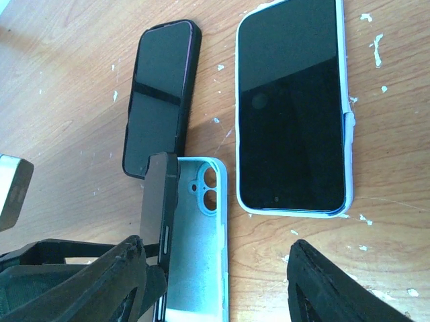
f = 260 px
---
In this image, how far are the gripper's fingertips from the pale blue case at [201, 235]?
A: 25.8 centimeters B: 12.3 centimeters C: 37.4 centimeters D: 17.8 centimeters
B
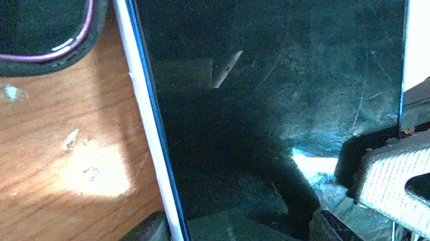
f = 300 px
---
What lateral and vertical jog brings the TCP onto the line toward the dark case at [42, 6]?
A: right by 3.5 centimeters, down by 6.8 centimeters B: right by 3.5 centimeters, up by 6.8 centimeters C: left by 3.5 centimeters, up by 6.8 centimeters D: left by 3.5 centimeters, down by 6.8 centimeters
C
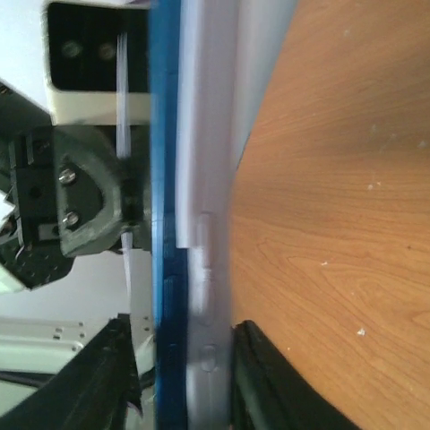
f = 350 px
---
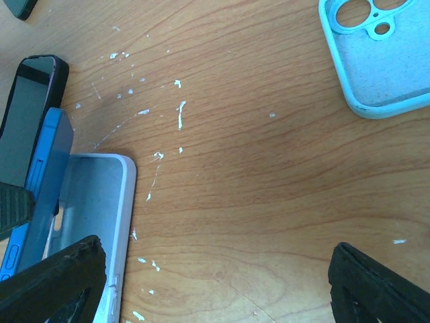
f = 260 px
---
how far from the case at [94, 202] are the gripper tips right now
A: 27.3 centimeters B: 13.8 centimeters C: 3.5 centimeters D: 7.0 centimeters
B
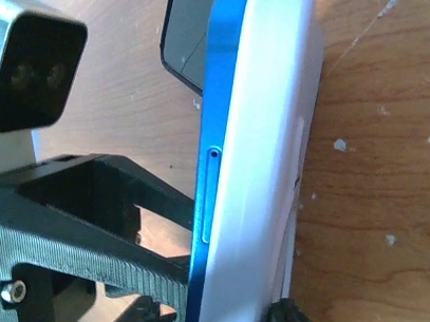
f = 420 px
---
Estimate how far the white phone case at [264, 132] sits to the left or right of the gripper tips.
Right by 0.9 centimeters.
